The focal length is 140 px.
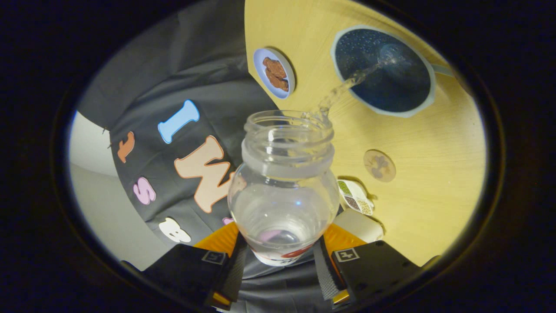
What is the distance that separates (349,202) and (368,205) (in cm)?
9.2

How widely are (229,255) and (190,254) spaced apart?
2.8cm

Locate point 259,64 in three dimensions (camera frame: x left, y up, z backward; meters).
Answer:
(0.071, 0.369, -0.360)

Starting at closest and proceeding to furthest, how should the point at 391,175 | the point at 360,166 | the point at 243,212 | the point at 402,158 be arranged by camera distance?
1. the point at 243,212
2. the point at 402,158
3. the point at 391,175
4. the point at 360,166

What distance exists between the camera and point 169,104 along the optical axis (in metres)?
0.605

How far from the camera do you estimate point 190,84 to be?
24.12 inches

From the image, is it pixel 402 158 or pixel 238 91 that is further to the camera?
pixel 238 91

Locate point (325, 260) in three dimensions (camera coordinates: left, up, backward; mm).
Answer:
(-28, -70, -65)

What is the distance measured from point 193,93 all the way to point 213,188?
2.099 feet

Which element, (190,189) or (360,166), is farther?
(190,189)

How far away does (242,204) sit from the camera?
7.8cm

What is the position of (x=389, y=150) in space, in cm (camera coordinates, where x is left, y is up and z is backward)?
(-21.4, 2.6, -22.3)

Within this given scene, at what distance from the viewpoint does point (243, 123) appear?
681mm

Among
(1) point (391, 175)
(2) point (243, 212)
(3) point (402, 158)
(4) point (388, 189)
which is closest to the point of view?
(2) point (243, 212)

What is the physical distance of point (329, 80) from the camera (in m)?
0.241

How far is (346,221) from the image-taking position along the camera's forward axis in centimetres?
42.7

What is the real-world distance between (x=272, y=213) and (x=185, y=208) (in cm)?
84.3

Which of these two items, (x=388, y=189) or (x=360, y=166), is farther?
(x=360, y=166)

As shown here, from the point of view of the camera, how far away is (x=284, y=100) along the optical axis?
1.621 ft

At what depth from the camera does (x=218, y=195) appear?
2.216ft

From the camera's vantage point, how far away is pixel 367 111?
0.218 metres

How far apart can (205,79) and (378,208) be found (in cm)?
109.5

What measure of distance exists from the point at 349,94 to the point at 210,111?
686 millimetres
